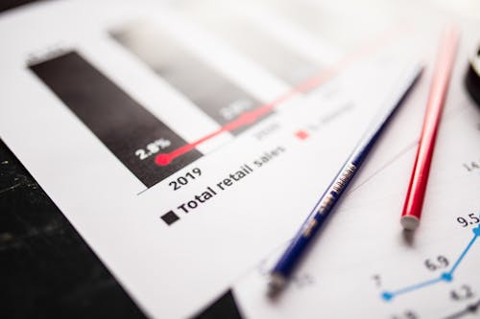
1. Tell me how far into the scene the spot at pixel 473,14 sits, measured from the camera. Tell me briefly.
It's roughly 0.39 m from the lens.
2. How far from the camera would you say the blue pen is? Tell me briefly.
0.28 m from the camera.
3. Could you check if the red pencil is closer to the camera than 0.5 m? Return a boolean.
True
